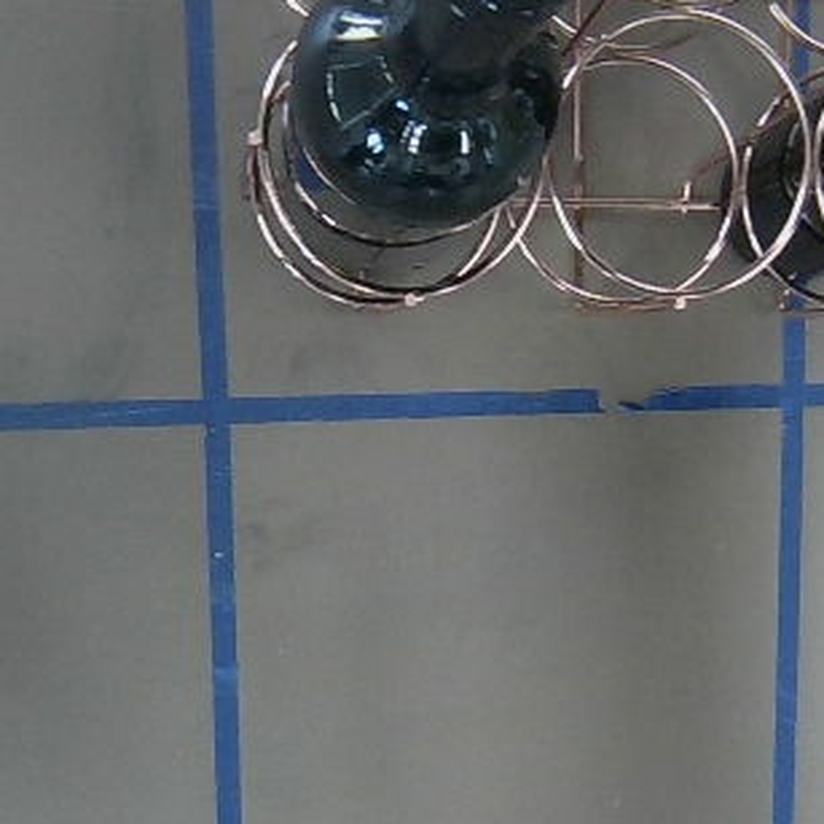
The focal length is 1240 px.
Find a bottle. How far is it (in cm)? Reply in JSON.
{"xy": [425, 65], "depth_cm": 28.0}
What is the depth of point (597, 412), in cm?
50.2
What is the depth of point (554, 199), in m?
0.466
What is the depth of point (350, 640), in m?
0.496
